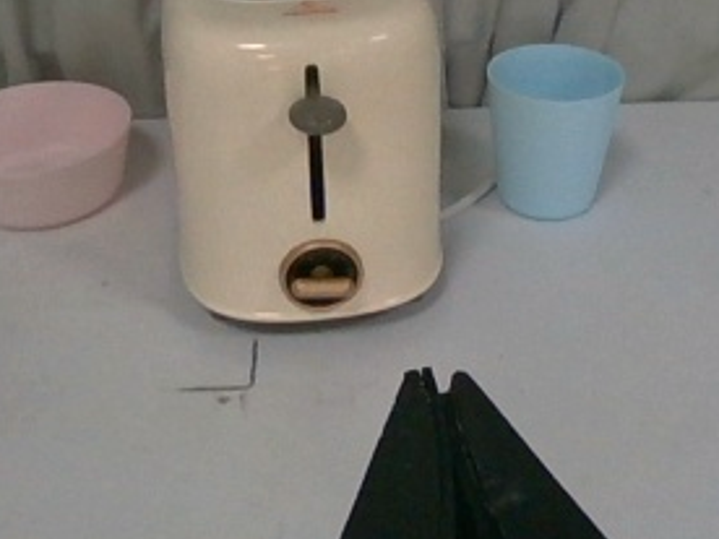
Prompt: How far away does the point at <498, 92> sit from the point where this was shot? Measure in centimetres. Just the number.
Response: 57.5

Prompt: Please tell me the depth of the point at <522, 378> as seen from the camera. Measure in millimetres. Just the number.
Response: 501

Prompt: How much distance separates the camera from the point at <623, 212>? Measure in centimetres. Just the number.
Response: 61.8

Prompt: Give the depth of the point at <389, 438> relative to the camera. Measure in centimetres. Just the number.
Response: 8.9

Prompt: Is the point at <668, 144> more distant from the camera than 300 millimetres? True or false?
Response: True.

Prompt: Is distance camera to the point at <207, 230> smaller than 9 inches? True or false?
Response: False.

